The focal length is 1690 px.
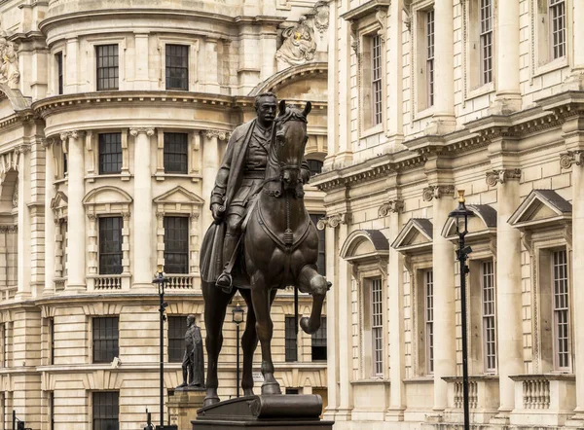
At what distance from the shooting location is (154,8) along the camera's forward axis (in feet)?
250

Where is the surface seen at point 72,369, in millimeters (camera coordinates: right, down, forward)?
(-9928, 6978, 76625)

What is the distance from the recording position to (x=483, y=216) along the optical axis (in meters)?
42.3

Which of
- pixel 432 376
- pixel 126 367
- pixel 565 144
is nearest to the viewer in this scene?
pixel 565 144

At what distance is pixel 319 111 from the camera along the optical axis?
79.2 m

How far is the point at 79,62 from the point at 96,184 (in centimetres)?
561

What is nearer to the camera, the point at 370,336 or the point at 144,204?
the point at 370,336

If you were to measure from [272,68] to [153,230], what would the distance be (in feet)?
31.2

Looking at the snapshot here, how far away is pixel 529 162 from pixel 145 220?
37.2 meters

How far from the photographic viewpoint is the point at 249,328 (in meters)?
20.1

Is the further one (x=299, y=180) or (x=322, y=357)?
(x=322, y=357)

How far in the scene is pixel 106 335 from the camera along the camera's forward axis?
76.4 m

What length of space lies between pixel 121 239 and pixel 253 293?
58.0 metres

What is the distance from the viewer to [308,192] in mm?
78938

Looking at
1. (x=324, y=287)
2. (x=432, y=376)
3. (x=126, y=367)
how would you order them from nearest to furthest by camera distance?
(x=324, y=287) < (x=432, y=376) < (x=126, y=367)

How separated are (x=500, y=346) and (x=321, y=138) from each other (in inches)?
1524

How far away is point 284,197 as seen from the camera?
744 inches

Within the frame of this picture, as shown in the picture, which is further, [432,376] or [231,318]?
[231,318]

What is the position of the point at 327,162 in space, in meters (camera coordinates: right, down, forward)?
(1.11, -1.63, 53.12)

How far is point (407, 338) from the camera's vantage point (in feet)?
156

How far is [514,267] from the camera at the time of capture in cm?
4097

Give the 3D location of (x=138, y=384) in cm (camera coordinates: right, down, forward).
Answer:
(-681, 754, 7525)

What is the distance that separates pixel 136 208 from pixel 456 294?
33.8 metres
